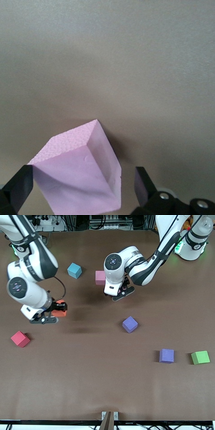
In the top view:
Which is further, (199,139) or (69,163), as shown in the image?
(199,139)

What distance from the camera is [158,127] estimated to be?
0.180 m

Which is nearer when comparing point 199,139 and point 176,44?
point 176,44

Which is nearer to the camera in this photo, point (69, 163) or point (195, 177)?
point (69, 163)

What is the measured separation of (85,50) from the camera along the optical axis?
0.548 ft

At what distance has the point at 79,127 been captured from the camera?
18.2cm

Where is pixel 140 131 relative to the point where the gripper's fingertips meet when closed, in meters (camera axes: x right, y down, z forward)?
(0.057, -0.040, 0.020)

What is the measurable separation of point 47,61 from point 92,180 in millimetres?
121

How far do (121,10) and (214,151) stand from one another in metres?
0.165

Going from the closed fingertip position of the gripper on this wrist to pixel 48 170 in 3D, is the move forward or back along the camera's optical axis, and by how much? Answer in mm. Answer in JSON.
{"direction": "back", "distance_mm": 25}

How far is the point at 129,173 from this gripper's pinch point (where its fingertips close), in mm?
59

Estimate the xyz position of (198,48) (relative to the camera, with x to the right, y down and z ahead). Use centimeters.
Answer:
(8.0, -5.2, 16.0)

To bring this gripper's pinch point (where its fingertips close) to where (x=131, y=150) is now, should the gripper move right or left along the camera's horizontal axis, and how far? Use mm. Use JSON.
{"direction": "right", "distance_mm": 48}

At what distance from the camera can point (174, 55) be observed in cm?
16.2

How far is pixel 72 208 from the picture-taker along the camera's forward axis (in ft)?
0.473

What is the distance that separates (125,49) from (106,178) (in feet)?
0.377

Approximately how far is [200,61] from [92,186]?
0.471ft

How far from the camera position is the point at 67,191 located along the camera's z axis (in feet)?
0.462

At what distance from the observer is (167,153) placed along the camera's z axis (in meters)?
0.187

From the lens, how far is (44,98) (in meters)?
0.182

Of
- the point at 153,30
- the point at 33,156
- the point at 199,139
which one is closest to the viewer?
the point at 153,30

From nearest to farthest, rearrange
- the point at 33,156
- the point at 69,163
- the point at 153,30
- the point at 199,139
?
the point at 69,163 → the point at 153,30 → the point at 199,139 → the point at 33,156

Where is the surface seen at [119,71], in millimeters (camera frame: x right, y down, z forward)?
(11, -35, 170)

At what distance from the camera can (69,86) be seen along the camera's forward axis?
177mm

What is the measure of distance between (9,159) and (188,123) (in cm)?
21.0

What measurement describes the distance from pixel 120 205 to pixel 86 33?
0.507ft

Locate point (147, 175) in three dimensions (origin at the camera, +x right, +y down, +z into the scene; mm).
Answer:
(30, 52, 134)
